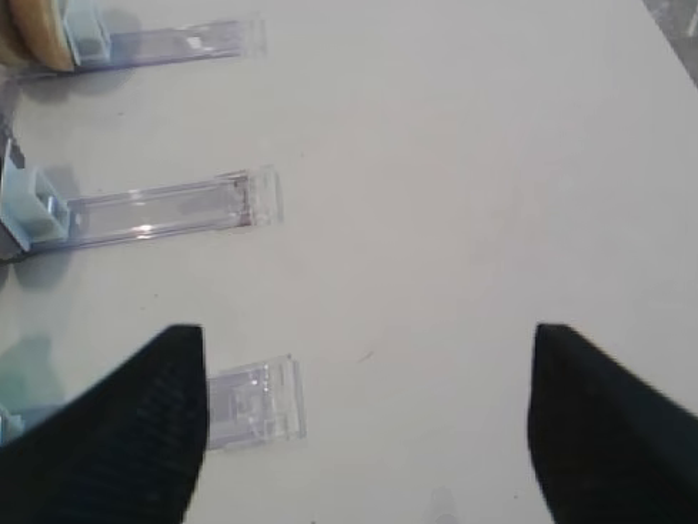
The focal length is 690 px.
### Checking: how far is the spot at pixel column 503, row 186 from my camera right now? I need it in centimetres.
About 37.2 centimetres.

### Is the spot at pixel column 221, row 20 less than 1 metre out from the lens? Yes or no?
Yes.

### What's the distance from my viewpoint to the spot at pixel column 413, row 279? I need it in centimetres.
About 34.2 centimetres.

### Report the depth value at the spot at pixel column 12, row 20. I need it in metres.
About 0.370 metres.

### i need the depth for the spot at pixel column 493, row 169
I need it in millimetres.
About 380 millimetres.

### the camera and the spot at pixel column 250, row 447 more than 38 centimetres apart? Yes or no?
No.

